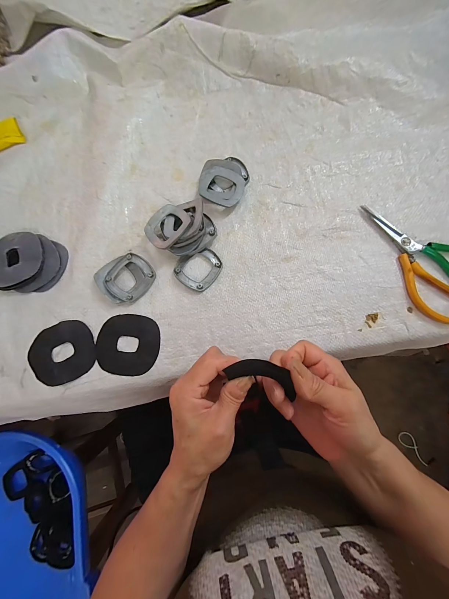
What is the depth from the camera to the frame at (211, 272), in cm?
34.3
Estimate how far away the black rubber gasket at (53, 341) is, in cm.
32.1
